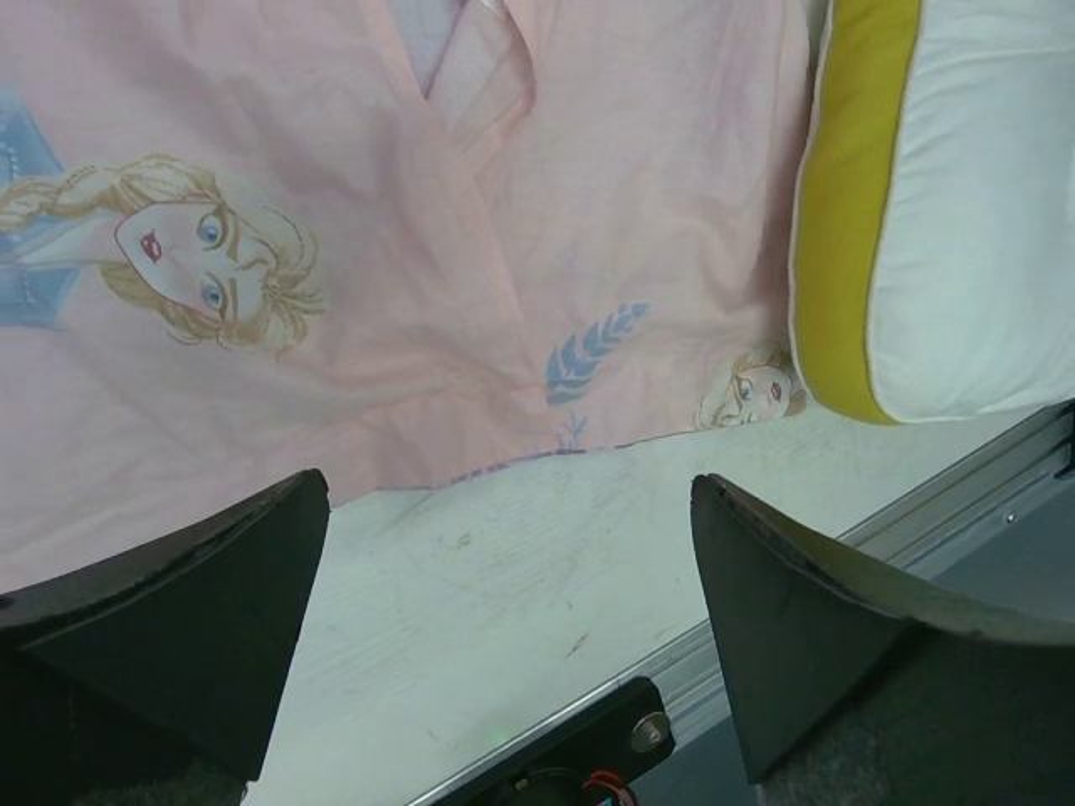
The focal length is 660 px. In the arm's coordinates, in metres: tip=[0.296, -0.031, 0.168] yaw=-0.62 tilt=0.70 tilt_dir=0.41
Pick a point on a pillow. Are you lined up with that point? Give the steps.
Pillow: at (934, 242)
Spot straight below the gripper: (391, 358)
Offset right in the image ~ 0.232 m
Offset up in the image ~ 0.047 m
Image right, in the arm's axes = (cos(yaw), sin(yaw)) = (cos(-0.62), sin(-0.62)) = (0.814, -0.581)
Image up, in the arm's axes = (-sin(yaw), cos(yaw)) = (0.581, 0.814)
Move = offset right * image right + offset up * image up = 0.232 * (0.814, -0.581) + 0.047 * (0.581, 0.814) = (0.216, -0.097) m
Goal = tip + move = (0.296, -0.031) + (0.216, -0.097) = (0.512, -0.128) m
Distance to move = sqrt(0.216**2 + (-0.097)**2) = 0.237 m
Lined up (within 0.02 m)? 0.237 >= 0.02, so no
